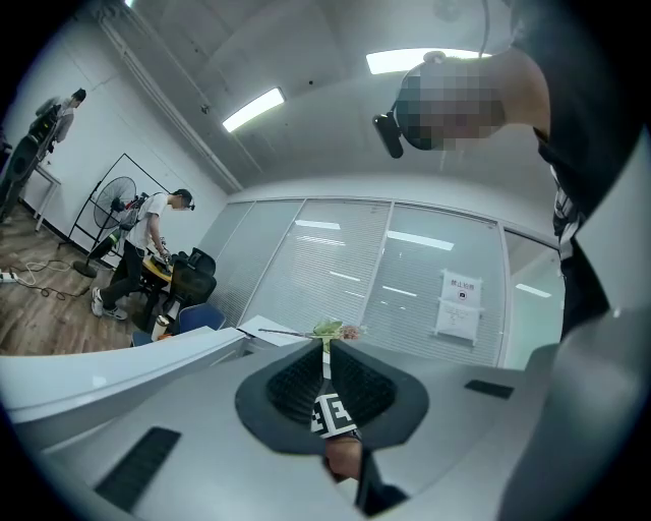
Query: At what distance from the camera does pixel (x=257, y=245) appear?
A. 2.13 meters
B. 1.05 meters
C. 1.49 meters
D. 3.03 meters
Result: A.
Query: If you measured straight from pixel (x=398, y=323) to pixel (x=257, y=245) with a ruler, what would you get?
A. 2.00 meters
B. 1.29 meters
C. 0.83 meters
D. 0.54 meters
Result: A.
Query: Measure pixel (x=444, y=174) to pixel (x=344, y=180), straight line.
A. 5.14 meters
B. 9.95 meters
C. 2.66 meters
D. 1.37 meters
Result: D.
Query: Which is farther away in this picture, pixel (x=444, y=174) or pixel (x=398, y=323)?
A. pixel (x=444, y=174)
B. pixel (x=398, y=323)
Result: A.
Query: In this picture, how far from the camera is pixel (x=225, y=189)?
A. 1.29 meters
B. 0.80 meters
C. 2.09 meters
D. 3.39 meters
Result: D.
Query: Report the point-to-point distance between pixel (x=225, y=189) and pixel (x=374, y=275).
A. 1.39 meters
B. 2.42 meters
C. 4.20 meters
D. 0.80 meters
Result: C.
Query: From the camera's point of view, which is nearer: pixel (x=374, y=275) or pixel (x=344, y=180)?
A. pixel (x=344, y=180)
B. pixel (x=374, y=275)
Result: B.
